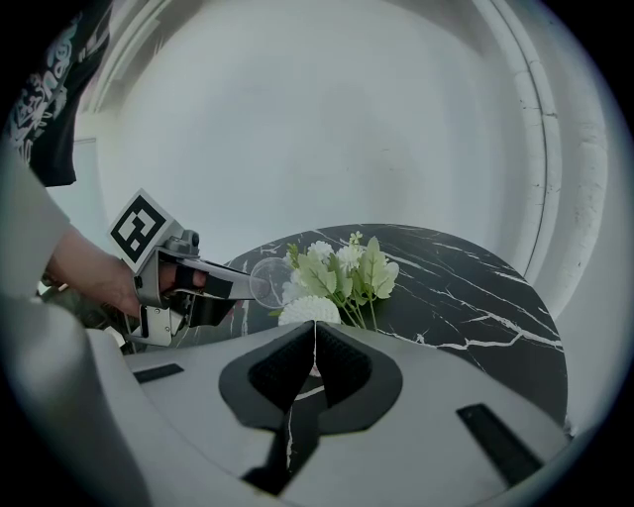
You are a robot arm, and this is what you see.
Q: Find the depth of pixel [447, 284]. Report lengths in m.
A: around 0.203 m
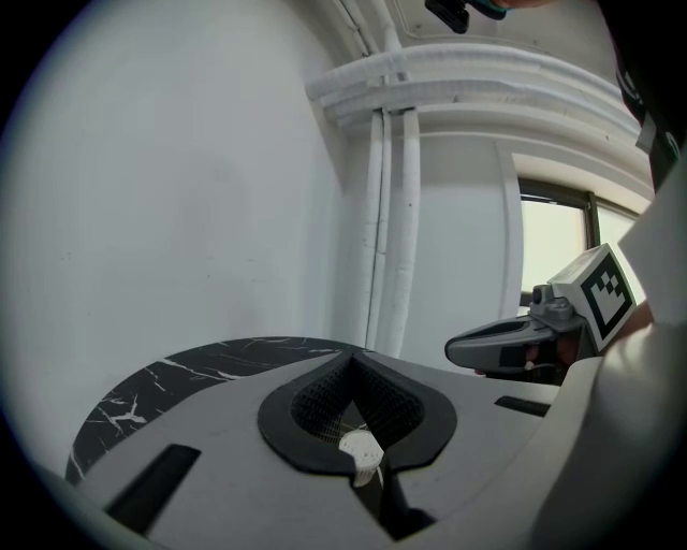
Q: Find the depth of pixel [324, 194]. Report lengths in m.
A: around 0.893 m
